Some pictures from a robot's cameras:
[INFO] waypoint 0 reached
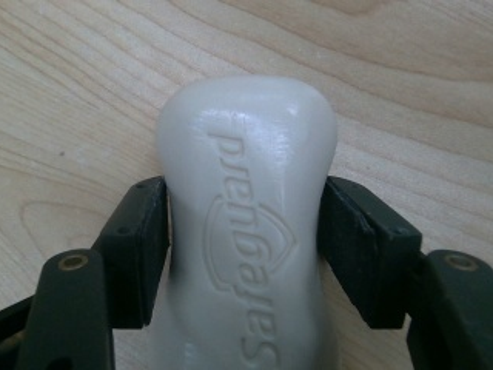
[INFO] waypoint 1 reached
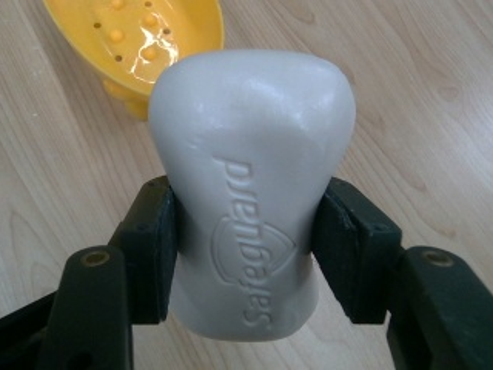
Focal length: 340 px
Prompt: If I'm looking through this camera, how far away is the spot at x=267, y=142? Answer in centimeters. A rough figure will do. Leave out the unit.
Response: 8

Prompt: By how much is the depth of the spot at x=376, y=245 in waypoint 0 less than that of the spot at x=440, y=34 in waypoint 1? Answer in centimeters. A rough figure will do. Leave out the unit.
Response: 18

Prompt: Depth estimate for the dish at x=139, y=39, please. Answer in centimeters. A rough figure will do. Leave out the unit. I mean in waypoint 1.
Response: 18

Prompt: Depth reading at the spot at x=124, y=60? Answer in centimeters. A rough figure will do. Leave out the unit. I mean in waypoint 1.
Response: 17

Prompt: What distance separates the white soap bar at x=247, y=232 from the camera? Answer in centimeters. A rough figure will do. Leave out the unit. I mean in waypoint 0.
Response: 8

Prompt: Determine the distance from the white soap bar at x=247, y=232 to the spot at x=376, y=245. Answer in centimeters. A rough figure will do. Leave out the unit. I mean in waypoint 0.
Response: 3

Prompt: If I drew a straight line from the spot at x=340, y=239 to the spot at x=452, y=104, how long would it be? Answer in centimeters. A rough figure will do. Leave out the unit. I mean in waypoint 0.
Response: 7

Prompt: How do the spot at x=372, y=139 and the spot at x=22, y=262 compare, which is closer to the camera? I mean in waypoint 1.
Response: spot at x=22, y=262

